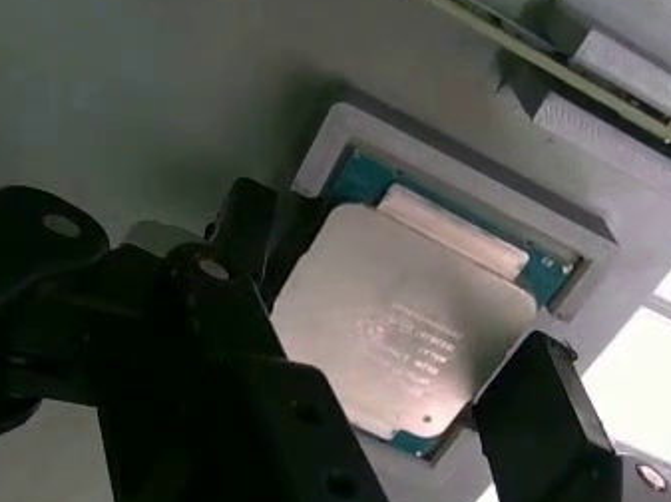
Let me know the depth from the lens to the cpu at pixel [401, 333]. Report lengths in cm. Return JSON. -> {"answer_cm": 15}
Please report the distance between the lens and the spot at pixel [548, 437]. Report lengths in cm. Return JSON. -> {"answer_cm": 13}
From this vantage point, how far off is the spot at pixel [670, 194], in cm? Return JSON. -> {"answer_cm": 12}
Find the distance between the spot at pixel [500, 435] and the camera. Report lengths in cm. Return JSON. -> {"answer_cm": 14}
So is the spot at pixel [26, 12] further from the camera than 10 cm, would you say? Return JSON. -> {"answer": true}
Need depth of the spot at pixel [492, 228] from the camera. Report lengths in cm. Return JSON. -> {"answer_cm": 14}
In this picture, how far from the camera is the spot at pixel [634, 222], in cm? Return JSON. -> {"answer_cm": 15}
